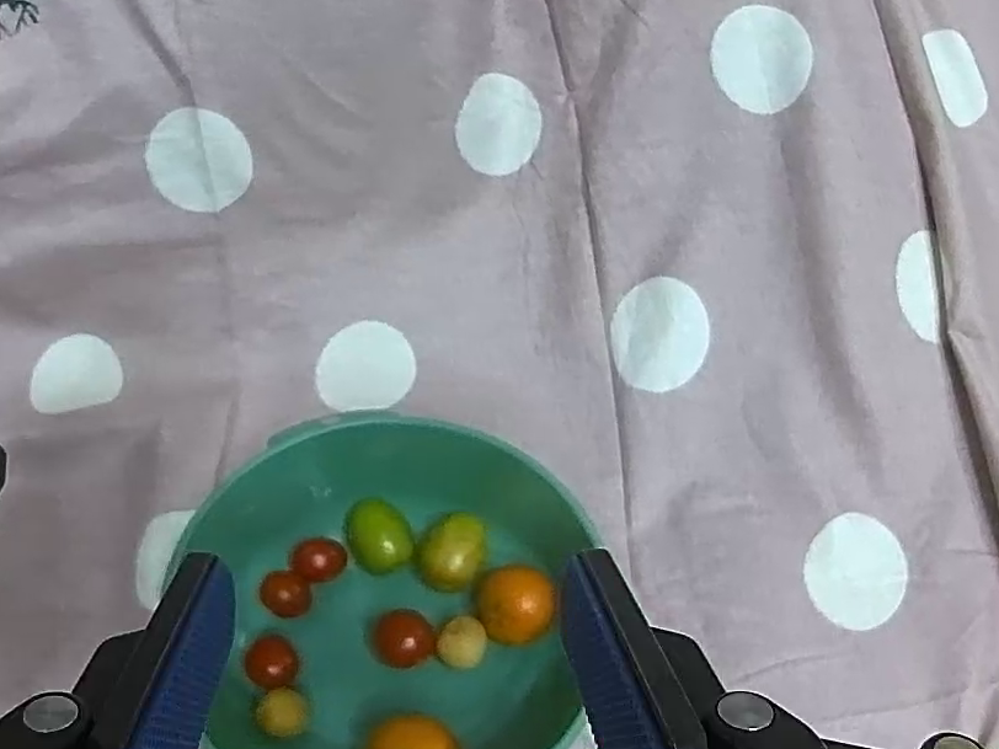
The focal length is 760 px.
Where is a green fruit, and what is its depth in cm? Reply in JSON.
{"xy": [380, 534], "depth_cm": 40.0}
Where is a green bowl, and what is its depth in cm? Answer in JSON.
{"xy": [236, 513], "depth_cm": 37.5}
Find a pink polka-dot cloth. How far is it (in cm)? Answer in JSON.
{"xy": [409, 144], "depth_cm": 47.7}
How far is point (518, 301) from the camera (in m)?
0.507
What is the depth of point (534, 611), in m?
0.357
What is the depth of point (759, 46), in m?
0.406
